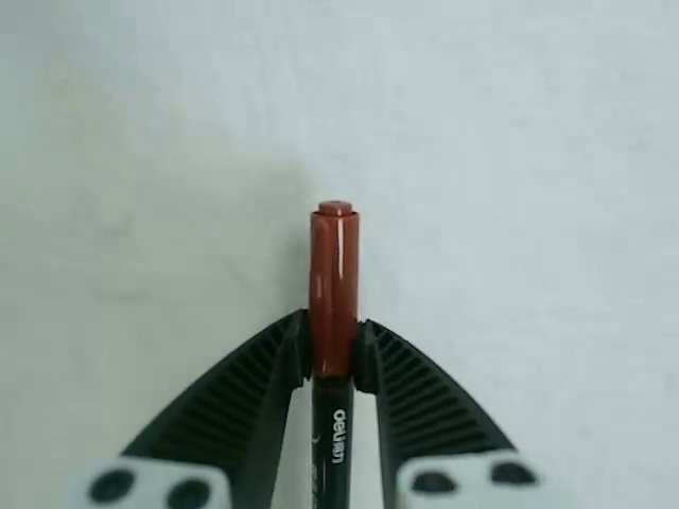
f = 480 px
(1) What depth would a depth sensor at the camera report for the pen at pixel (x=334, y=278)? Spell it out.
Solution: One hundred twenty-six millimetres
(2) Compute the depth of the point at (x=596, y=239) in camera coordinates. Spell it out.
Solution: One hundred fifty-two millimetres
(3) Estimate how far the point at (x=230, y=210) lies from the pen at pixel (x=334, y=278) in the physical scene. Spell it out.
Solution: Forty-five millimetres
